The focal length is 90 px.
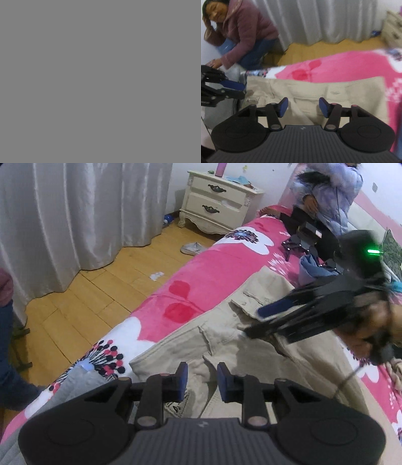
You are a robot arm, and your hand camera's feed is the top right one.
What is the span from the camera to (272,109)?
8.4 centimetres

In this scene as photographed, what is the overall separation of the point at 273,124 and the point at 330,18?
1028mm

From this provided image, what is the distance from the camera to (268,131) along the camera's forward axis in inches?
2.21

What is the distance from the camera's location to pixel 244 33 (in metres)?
0.425

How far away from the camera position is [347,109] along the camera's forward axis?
84 millimetres

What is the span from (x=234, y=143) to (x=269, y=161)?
0.026m

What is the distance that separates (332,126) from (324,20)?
101.4cm

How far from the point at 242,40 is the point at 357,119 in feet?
2.119

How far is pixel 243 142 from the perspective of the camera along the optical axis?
0.041 meters

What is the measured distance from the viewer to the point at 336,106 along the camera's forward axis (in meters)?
0.092

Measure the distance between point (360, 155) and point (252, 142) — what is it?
0.063 m

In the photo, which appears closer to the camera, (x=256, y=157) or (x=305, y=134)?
(x=256, y=157)

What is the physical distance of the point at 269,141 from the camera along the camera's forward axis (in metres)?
0.046

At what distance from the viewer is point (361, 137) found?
0.145 feet

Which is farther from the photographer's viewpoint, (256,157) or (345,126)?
(345,126)

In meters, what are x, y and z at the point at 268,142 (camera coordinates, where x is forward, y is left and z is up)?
(0.045, 0.021, -0.035)

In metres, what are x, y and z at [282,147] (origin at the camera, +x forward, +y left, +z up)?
(0.042, 0.012, -0.035)

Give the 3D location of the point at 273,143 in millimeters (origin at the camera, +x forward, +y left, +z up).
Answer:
(45, 18, -35)

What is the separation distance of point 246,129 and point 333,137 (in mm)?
59

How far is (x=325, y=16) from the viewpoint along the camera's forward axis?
0.742 m
